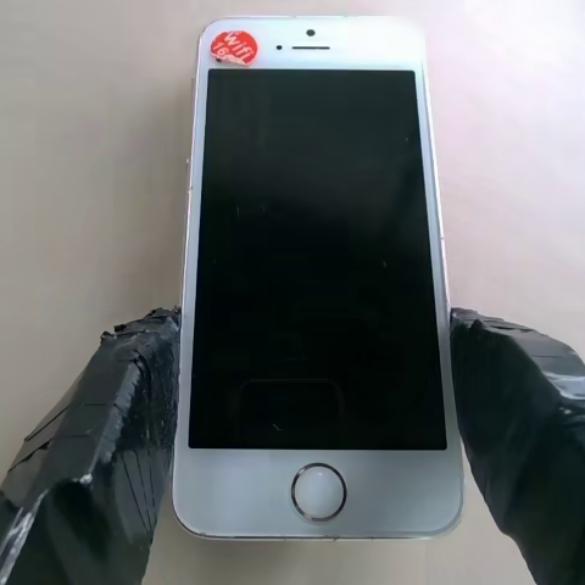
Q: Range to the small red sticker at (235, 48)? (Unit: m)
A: Close to 0.114m.
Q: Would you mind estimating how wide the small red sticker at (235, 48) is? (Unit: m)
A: About 0.011m.
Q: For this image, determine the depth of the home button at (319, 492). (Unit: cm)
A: The depth is 8.7cm.
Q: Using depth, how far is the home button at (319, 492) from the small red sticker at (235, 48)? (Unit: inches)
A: Roughly 3.9in in a straight line.
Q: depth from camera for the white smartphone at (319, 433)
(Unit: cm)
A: Approximately 8.9cm.
